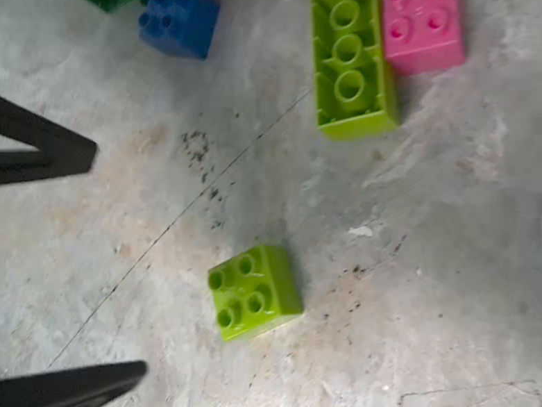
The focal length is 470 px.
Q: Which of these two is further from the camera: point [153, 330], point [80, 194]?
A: point [80, 194]
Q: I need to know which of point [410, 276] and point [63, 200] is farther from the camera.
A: point [63, 200]
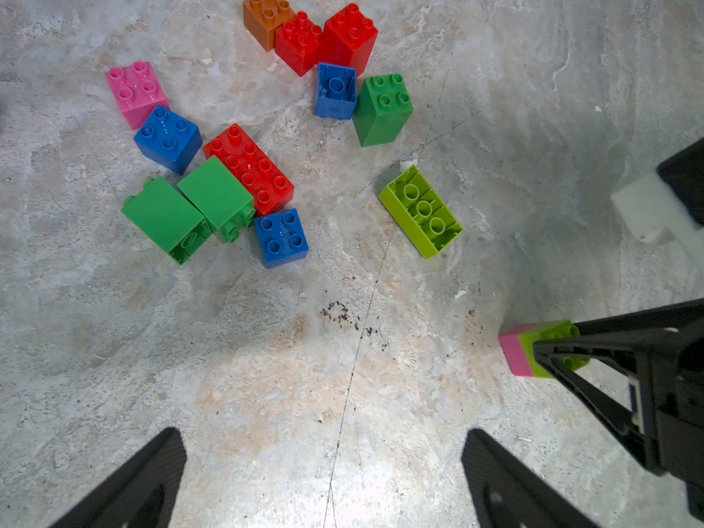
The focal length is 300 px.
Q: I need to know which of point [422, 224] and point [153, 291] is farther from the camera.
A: point [422, 224]
